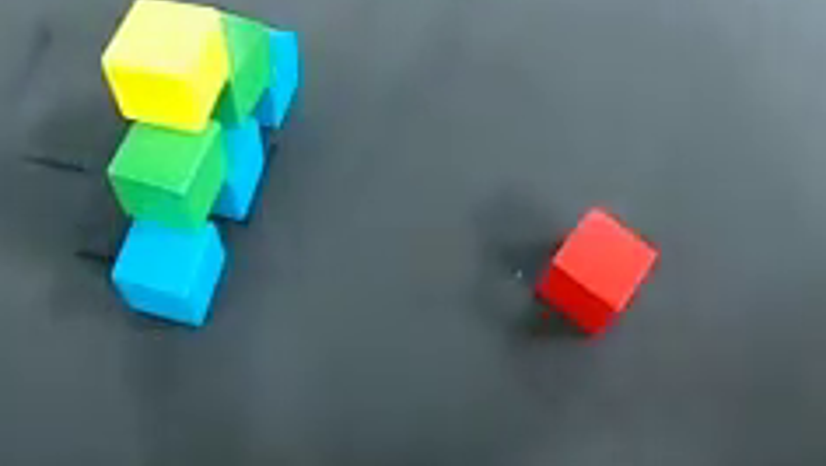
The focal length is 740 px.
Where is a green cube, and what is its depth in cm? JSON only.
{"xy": [169, 173], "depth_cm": 23.6}
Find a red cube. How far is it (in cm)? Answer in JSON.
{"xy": [603, 261], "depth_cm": 25.5}
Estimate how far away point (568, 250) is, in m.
0.26
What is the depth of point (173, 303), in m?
0.26
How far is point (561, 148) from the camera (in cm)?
31.1
